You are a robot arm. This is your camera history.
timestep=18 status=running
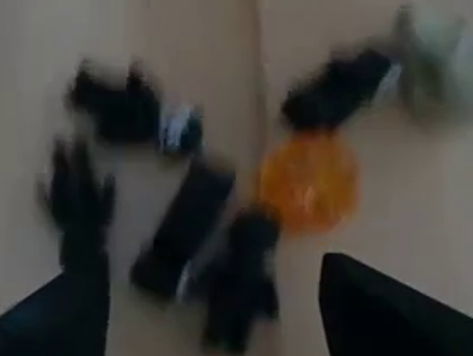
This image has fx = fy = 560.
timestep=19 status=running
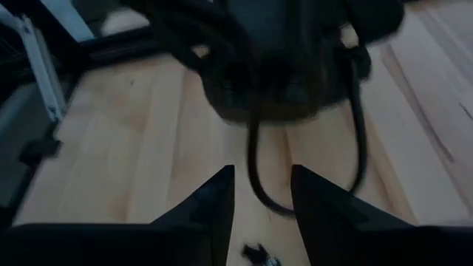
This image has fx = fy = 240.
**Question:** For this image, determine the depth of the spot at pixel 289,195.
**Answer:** 23.8 cm.

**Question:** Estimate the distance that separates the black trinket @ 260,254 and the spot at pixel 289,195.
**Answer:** 6.2 cm.

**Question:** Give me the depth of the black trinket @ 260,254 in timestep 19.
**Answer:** 20.8 cm.

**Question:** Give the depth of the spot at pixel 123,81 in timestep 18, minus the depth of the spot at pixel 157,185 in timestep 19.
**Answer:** -13.9 cm.

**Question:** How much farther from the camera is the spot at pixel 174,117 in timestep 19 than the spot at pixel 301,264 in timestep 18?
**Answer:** 18.7 cm.

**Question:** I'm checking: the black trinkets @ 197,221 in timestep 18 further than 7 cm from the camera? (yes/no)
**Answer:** Yes.

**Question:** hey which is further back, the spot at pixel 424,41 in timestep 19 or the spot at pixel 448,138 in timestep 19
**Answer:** The spot at pixel 424,41 in timestep 19.

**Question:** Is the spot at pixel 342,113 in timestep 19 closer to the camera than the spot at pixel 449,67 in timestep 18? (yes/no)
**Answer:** No.

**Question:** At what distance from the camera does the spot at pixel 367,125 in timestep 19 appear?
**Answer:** 26.3 cm.

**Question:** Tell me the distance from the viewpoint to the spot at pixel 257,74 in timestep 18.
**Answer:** 15.3 cm.

